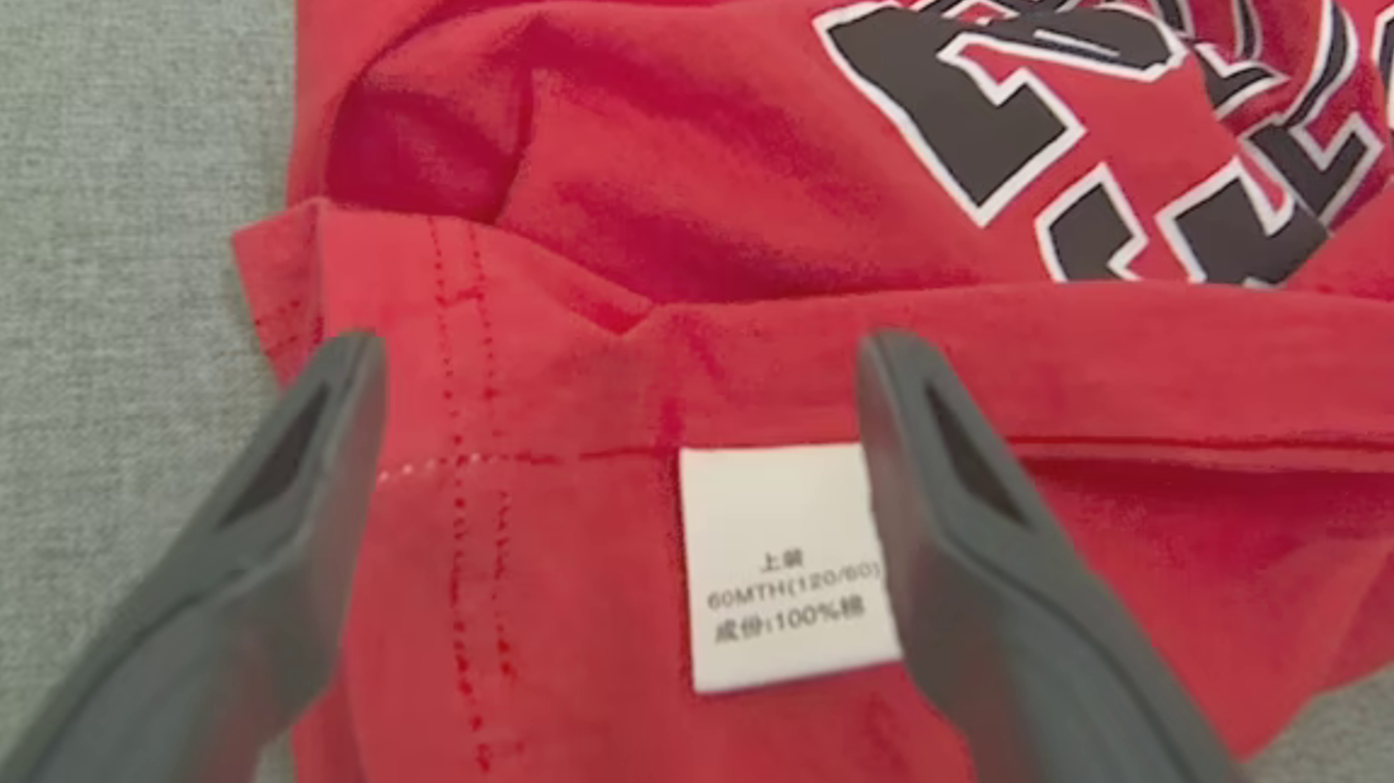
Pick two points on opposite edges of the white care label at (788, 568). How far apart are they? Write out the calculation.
Actual span ≈ 2.7 cm
Endpoints: (781, 448), (796, 678)
Span in the image = √((796 − 781)² + (678 − 448)²) = 230 px
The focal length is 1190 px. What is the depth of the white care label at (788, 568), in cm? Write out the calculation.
Depth = focal length × actual span / span in the image = 1190 × 2.7 / 230 = 14.0 cm
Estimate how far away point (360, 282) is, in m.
0.13
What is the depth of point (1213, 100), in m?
0.21
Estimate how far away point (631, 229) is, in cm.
15.6
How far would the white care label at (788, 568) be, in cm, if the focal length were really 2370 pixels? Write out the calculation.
Depth = focal length × actual span / span in the image = 2370 × 2.7 / 230 = 27.8 cm
